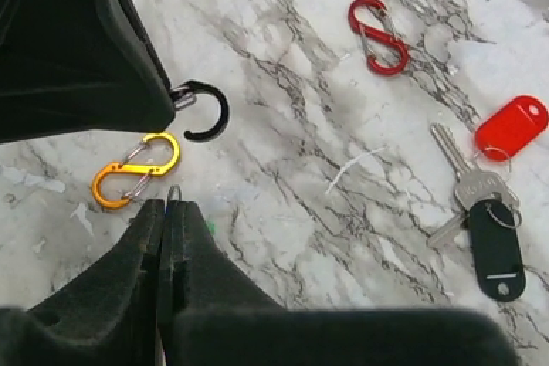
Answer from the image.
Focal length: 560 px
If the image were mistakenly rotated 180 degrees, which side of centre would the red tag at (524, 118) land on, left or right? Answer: Left.
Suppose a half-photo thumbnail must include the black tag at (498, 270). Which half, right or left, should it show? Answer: Right.
